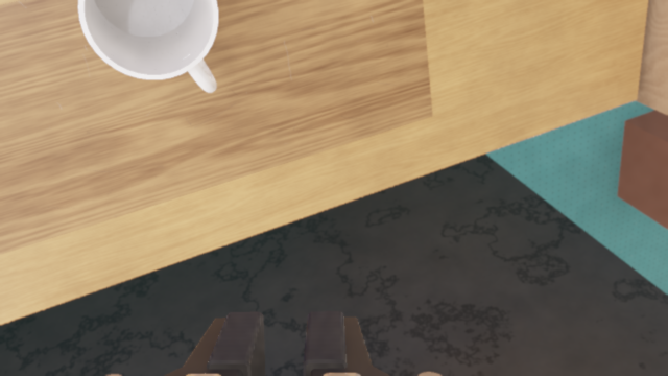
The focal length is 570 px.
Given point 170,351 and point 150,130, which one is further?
point 170,351

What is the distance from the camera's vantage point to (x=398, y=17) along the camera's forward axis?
0.534 meters

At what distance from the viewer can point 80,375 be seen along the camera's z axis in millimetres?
839

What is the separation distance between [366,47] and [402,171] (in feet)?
0.487

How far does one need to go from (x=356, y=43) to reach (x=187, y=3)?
0.157m

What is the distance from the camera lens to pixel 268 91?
1.730ft

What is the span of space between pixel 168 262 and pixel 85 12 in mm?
291

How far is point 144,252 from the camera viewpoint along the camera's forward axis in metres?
0.565

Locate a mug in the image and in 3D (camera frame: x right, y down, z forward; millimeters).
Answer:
(152, 37), at (-149, -124, 467)

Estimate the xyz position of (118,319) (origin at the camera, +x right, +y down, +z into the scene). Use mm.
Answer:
(-352, 214, 928)

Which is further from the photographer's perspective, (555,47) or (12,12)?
(555,47)

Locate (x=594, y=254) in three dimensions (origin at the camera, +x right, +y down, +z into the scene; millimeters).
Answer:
(390, 99, 851)

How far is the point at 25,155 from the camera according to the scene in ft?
1.588

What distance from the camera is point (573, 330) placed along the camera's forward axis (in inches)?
29.28

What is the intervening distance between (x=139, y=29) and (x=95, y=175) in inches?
5.50

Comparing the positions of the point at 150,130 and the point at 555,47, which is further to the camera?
the point at 555,47

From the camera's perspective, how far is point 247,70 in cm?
51.2

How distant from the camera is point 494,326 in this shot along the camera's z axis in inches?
30.45
